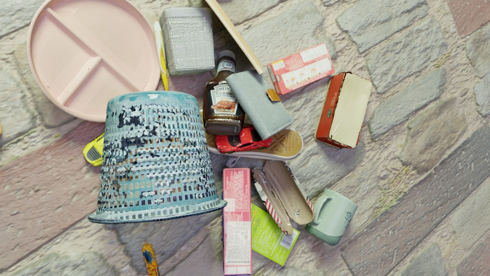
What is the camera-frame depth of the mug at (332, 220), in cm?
78.6
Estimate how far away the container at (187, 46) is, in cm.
68.0
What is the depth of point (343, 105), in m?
0.776
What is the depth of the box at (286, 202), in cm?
74.9
